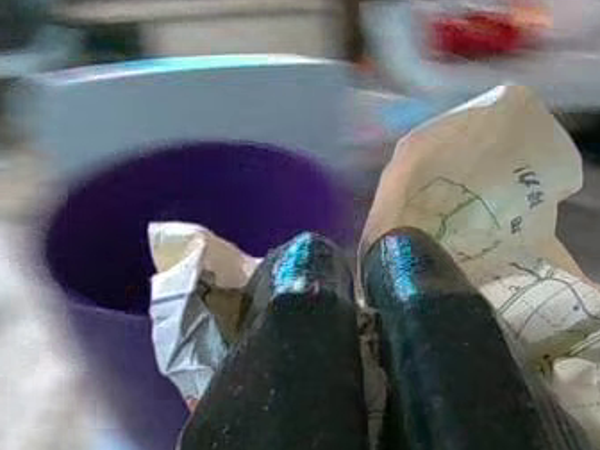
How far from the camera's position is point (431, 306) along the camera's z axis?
0.236 feet

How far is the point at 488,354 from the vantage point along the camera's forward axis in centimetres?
6.5

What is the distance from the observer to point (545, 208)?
12.0 cm

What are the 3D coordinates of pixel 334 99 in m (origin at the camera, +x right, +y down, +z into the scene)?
(0.039, -0.148, 0.849)

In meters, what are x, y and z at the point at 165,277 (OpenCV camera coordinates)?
(-0.018, 0.007, 0.097)

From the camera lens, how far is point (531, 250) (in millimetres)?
118

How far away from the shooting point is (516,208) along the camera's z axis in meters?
0.119

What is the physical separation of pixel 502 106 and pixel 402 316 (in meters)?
0.066

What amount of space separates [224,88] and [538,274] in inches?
30.47

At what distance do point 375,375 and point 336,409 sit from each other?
0.051ft

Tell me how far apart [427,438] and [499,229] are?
6.4 cm

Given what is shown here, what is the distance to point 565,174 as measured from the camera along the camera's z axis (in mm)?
127

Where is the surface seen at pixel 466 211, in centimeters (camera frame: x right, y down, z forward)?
(2.7, -0.2, 11.8)

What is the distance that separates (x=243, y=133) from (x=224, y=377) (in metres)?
0.802

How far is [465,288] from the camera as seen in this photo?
0.246 ft

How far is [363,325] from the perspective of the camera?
7.9cm

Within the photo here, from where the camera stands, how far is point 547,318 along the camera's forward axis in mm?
89
